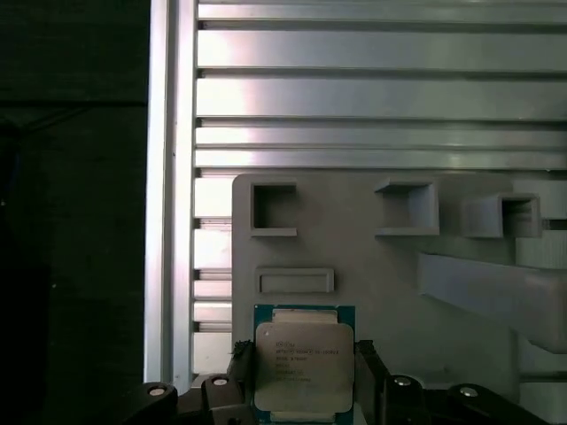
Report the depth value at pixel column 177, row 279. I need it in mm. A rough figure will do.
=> 272 millimeters
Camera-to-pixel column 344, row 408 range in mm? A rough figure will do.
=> 148 millimeters
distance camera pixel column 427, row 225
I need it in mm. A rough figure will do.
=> 236 millimeters
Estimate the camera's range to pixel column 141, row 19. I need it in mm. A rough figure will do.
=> 1126 millimeters
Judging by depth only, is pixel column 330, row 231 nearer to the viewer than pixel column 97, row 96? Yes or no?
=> yes
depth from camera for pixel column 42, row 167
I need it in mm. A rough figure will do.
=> 1107 millimeters
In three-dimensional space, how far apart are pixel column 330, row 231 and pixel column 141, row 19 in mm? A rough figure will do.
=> 1182 millimeters
